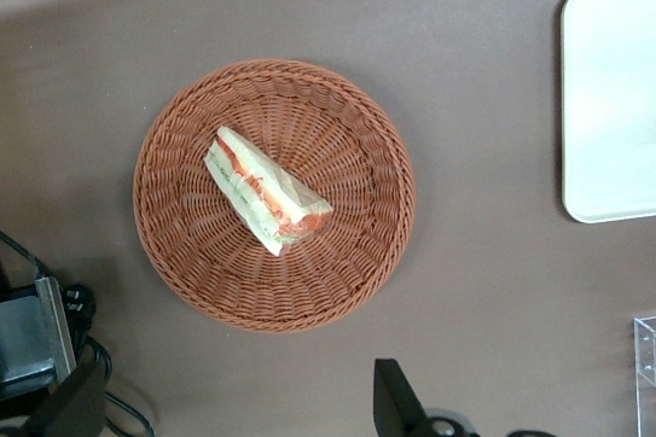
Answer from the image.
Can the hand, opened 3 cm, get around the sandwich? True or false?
false
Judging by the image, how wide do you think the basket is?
approx. 29.2 cm
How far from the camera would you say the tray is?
approx. 51.9 cm
